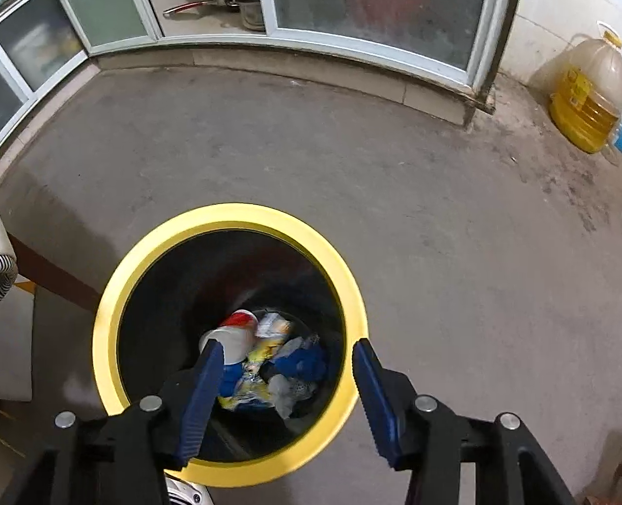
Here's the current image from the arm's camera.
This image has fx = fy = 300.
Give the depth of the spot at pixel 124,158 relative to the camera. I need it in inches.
approx. 30.1 inches

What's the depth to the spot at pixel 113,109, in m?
approx. 0.911 metres

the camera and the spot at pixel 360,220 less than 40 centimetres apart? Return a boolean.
false

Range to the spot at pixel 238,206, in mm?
approx. 303 millimetres

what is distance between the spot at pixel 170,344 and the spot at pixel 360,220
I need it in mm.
approx. 430 millimetres

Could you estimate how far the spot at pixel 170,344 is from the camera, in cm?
approx. 36.6 centimetres

